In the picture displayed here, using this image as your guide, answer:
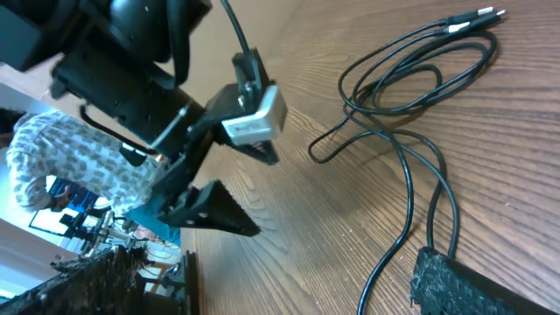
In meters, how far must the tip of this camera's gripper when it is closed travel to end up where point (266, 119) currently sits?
0.128

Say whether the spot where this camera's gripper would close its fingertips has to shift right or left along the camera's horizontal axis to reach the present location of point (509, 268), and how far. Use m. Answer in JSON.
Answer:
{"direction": "right", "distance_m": 0.151}

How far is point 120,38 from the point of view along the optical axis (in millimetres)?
196

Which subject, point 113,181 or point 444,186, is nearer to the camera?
point 444,186

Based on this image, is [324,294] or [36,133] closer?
[324,294]

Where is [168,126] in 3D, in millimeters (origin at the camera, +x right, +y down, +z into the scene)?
(-90, -24, 232)

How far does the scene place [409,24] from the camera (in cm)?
38.9

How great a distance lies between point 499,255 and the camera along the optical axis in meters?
0.190

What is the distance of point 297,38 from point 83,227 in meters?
2.416

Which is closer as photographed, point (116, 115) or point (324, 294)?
point (116, 115)

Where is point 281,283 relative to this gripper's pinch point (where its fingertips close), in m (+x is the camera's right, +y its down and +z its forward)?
(0.004, 0.120, 0.251)

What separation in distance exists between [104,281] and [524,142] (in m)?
0.271

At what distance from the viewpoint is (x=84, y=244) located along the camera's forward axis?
223.7 cm

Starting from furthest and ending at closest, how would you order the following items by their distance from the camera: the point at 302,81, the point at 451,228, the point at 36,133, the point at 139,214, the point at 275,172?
the point at 139,214 > the point at 36,133 > the point at 302,81 > the point at 275,172 > the point at 451,228

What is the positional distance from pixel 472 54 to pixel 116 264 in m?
0.342

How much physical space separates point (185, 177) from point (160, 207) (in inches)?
1.63

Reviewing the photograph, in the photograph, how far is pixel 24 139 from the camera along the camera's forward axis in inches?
51.55

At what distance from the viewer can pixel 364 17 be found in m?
0.504

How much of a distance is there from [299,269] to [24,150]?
60.46 inches

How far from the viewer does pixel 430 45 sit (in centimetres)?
32.7

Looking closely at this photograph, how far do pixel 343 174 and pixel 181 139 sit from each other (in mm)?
200

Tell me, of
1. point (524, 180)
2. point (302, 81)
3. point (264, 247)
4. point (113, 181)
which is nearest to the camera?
point (524, 180)

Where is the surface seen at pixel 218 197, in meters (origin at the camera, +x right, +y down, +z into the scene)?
(-0.046, 0.032, 0.222)

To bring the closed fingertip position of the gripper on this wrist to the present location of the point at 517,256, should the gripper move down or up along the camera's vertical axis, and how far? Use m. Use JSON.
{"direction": "down", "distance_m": 0.030}

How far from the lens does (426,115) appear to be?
0.963 ft

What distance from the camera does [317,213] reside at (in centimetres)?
35.5

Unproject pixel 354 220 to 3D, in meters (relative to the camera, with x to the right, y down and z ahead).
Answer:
(0.082, 0.068, 0.303)
